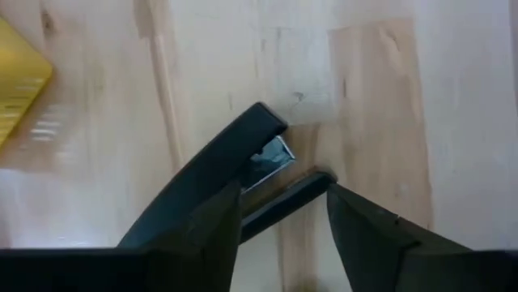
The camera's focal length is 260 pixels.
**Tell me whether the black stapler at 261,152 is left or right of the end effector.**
left

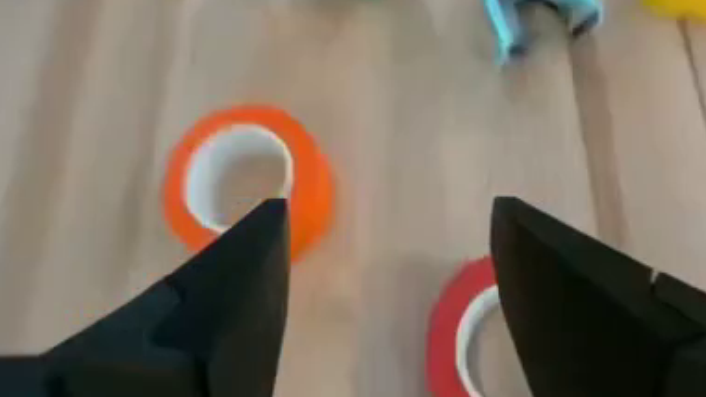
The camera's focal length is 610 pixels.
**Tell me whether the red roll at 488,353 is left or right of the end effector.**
right

